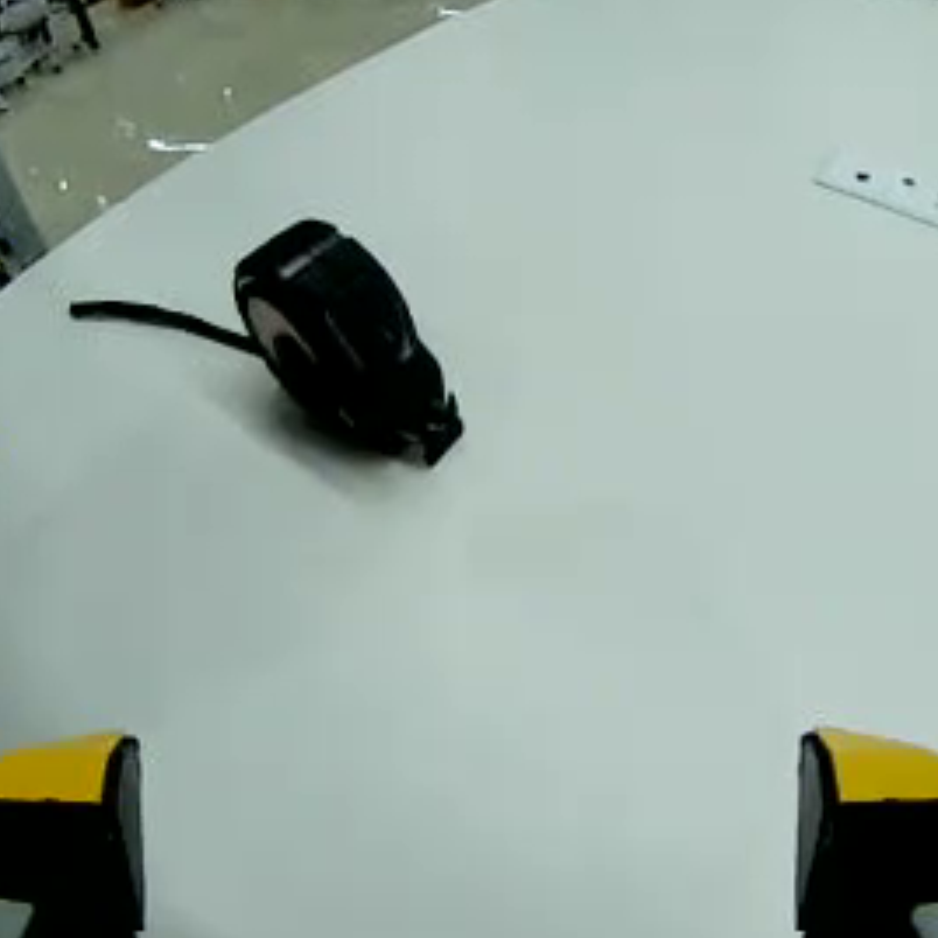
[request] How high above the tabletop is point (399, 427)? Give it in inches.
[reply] about 0.7in
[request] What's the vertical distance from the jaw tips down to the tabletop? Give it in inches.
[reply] about 4.2in
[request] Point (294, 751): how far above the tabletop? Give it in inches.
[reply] about 0.0in
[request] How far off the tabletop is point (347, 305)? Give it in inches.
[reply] about 2.6in
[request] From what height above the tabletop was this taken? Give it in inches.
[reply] about 9.4in
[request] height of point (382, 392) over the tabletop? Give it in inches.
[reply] about 1.3in
